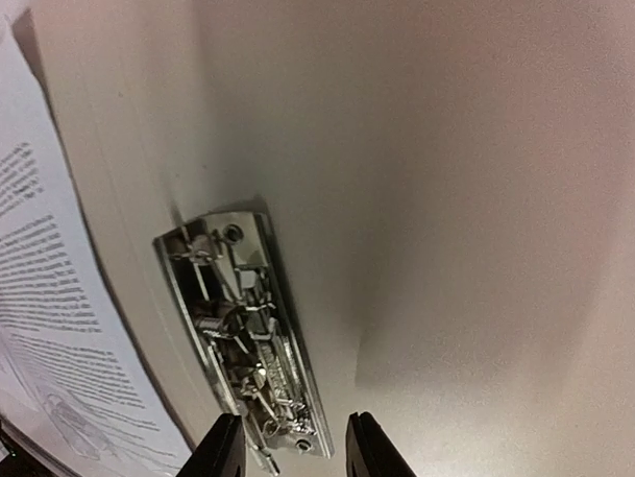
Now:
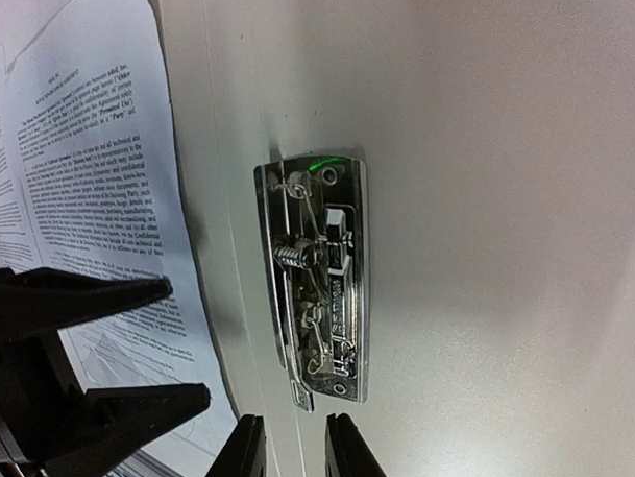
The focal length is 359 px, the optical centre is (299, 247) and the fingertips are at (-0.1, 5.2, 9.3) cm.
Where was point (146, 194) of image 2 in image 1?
[72, 273]
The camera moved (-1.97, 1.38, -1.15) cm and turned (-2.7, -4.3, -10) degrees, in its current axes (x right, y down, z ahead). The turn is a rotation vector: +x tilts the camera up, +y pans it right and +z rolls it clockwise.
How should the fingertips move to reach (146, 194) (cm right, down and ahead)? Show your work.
Match in image 1: (72, 273)
Lens distortion: too large to triangulate
Depth by eye ≈ 16.1 cm
Right of the camera ≈ -7.3 cm
Down from the camera ≈ -2.5 cm
Offset = (right, down, depth) - fingertips = (-7.3, -2.5, 16.1) - (-0.1, 5.2, 9.3) = (-7.2, -7.7, 6.8) cm
Is that point where the fingertips would close? no
